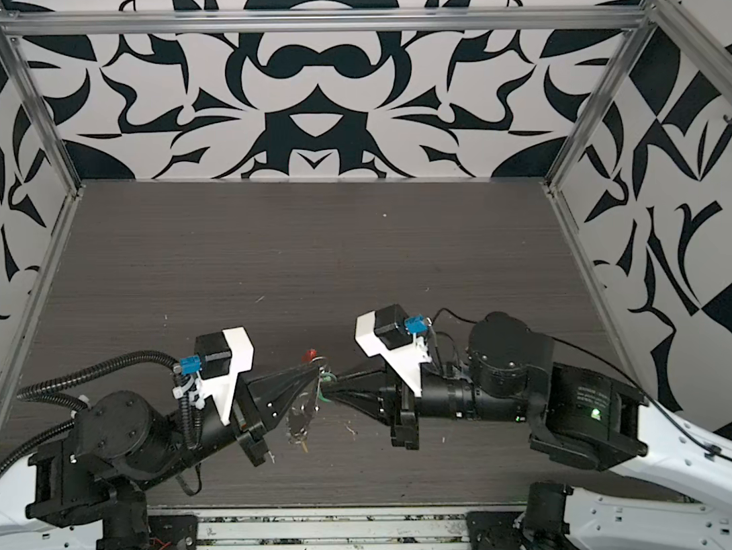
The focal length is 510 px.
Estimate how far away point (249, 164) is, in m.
1.240
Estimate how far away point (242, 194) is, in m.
1.265
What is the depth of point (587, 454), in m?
0.442
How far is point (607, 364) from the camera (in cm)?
49.7
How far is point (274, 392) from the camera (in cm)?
50.8
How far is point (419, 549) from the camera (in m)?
0.747
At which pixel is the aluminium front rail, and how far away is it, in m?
(270, 539), 0.759 m
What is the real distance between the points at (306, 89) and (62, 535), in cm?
87.9
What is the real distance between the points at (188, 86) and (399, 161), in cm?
52.6
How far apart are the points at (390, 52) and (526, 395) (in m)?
0.766
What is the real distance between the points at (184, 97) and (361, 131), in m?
0.404
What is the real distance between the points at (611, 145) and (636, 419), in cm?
80.1
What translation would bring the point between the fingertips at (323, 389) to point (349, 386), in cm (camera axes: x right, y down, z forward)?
2.6, -1.0, -2.5
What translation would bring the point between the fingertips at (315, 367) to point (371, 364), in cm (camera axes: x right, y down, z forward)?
5.8, -0.5, -0.4
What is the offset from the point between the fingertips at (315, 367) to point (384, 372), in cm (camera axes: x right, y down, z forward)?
7.0, 0.3, -1.1
